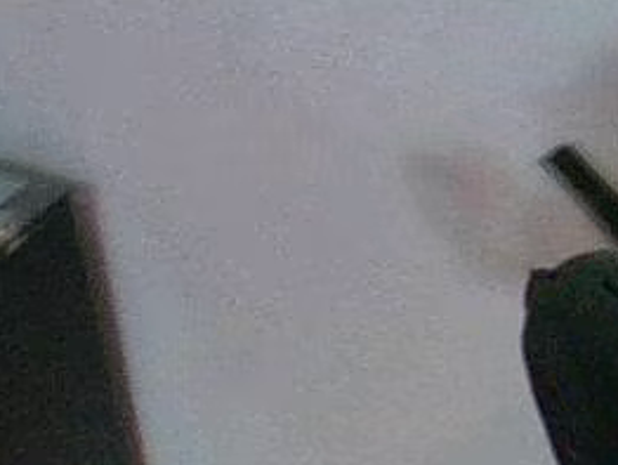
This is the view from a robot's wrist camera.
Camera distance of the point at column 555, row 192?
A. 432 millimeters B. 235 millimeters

A. 432 millimeters

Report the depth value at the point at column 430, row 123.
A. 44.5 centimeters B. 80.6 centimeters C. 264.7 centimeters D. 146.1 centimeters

A. 44.5 centimeters

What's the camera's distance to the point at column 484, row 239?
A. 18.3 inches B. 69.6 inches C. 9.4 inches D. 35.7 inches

A. 18.3 inches

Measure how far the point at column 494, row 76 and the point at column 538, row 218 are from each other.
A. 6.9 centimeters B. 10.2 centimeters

A. 6.9 centimeters

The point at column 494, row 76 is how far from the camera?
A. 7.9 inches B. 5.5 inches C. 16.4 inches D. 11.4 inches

C. 16.4 inches

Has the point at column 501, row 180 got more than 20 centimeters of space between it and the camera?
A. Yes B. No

A. Yes

